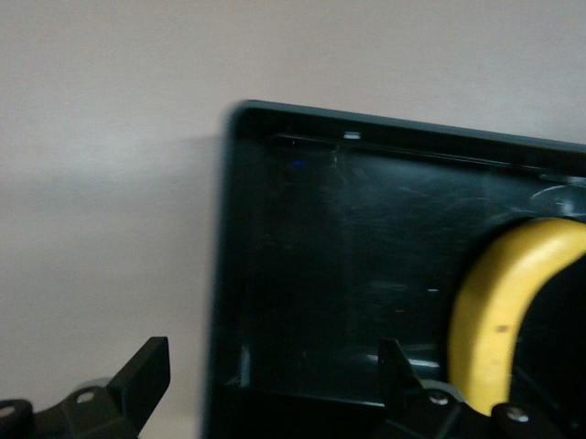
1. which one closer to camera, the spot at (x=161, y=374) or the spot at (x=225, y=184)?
spot at (x=161, y=374)
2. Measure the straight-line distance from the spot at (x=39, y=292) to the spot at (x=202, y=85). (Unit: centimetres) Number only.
22.5
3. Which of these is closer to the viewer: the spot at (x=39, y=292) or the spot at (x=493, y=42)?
spot at (x=493, y=42)
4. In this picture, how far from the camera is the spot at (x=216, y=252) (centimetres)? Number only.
18.7
